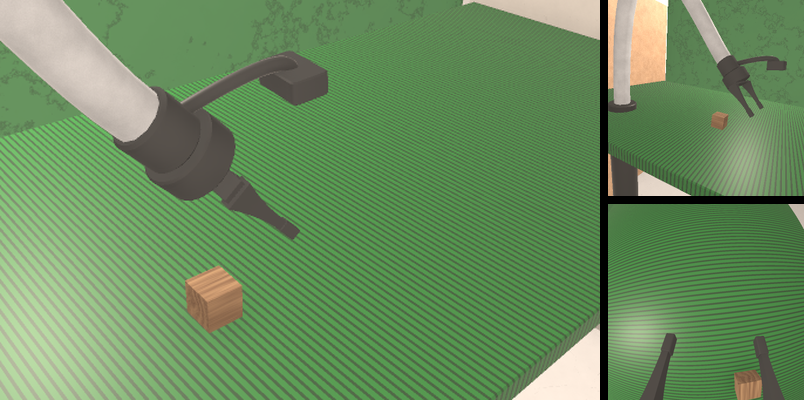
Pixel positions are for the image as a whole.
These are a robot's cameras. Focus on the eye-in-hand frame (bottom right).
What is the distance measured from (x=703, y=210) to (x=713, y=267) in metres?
0.158

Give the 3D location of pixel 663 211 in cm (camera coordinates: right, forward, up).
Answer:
(-11.6, 21.6, 23.1)

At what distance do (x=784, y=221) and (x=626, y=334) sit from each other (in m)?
0.450

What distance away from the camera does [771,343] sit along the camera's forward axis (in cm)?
16.5

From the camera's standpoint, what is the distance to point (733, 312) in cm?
17.6

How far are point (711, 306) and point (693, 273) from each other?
0.064 meters

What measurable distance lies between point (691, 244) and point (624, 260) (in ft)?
0.544

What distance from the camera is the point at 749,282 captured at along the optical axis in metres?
0.179

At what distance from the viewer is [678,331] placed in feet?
0.592

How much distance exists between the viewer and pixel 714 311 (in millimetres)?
179

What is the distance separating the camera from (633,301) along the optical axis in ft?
0.636

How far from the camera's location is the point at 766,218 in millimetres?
192

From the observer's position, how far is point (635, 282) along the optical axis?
0.198 meters

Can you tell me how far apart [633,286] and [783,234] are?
344mm

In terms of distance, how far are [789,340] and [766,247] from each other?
0.184m

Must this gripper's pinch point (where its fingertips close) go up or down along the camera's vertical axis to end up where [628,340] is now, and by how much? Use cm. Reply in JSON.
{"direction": "down", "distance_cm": 3.6}

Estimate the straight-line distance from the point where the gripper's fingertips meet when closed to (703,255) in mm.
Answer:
144

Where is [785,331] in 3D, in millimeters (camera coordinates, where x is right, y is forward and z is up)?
(142, 164, -53)

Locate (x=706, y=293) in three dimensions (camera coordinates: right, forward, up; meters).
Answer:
(0.000, 0.183, 0.013)

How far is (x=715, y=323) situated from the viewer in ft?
0.581
